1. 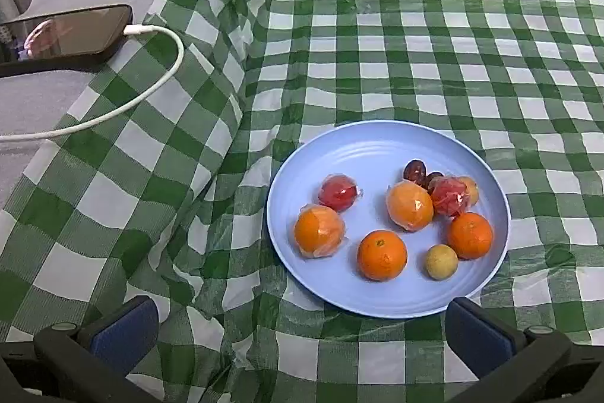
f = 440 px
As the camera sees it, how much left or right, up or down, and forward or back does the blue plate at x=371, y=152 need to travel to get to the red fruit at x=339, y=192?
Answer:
1.3 inches to the left, 1.4 inches down, 1.8 inches back
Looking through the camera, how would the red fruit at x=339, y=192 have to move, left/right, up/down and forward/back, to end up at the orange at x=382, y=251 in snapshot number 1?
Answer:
1.1 inches to the right, 1.7 inches down, 1.7 inches back
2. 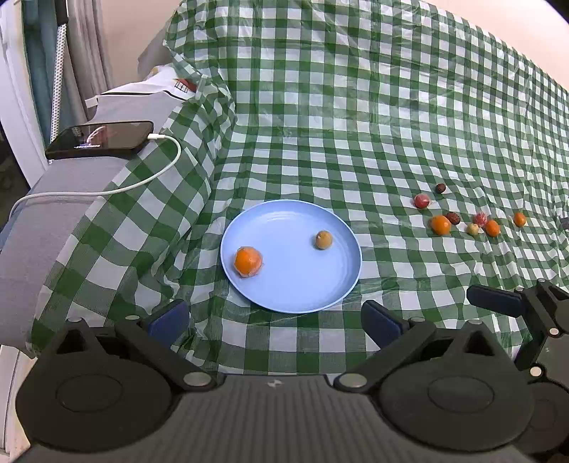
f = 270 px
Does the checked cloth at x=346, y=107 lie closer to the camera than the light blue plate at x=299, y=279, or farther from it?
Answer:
farther
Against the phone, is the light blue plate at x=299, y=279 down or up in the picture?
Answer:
down
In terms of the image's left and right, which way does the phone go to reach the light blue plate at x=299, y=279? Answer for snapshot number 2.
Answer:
right
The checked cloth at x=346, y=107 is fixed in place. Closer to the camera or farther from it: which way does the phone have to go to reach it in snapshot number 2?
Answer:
farther
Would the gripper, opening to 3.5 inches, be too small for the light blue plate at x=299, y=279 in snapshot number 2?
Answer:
yes
